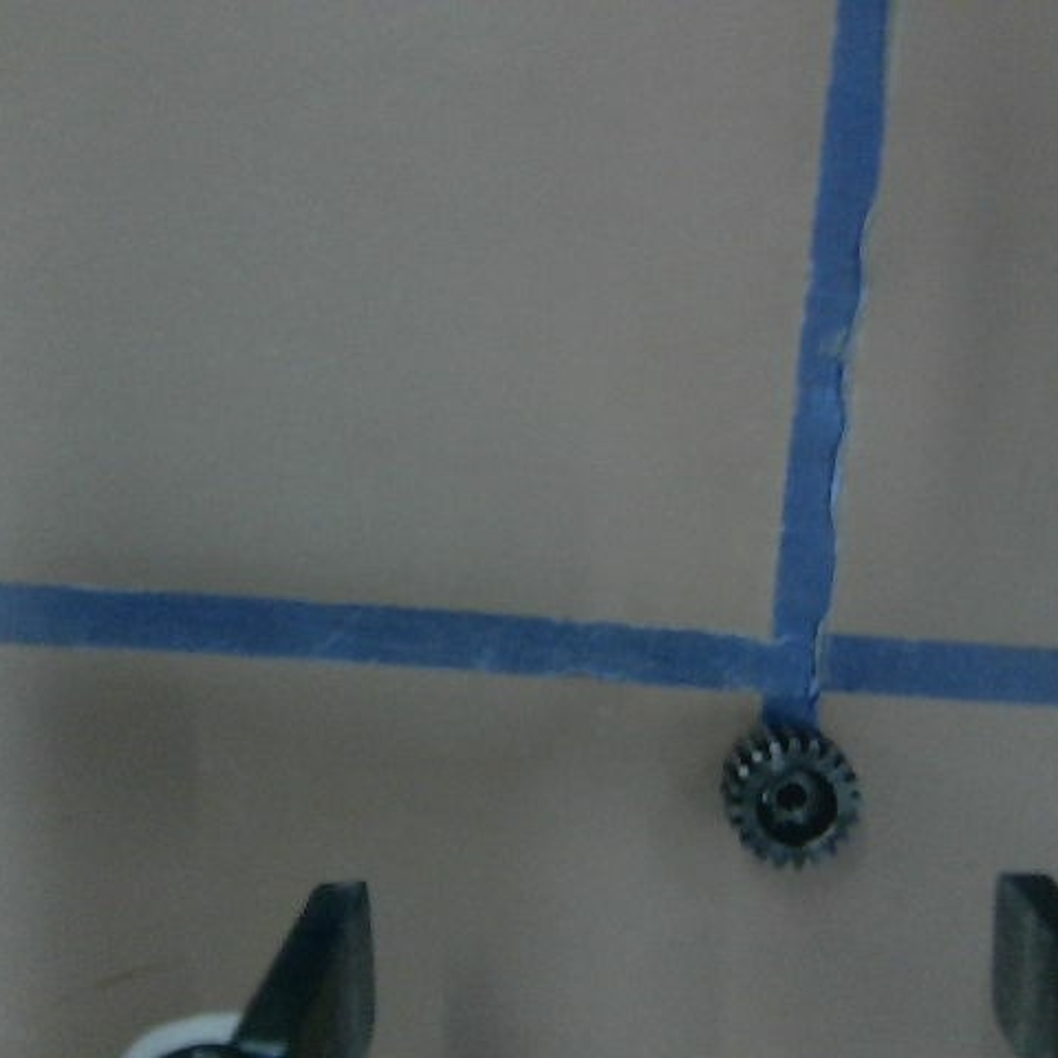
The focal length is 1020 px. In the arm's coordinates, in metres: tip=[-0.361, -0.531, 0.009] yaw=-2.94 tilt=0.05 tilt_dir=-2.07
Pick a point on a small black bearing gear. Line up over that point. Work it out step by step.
Small black bearing gear: pixel (790, 783)
Going straight down, the gripper lands at: (665, 856)
Error right in the picture ≈ 0.021 m
Error up in the picture ≈ 0.014 m
Picture right, in the arm's axes = (cos(yaw), sin(yaw)) = (cos(-2.94), sin(-2.94)) = (-0.980, -0.200)
Picture up, in the arm's axes = (-sin(yaw), cos(yaw)) = (0.200, -0.980)
Move = error right × picture right + error up × picture up = 0.021 × (-0.980, -0.200) + 0.014 × (0.200, -0.980) = (-0.018, -0.018) m
New position = tip + move = (-0.361, -0.531) + (-0.018, -0.018) = (-0.379, -0.549) m
Distance to move = √((-0.018)² + (-0.018)²) = 0.025 m
Lined up before moving (within 0.02 m)? 0.025 ≥ 0.02, so no
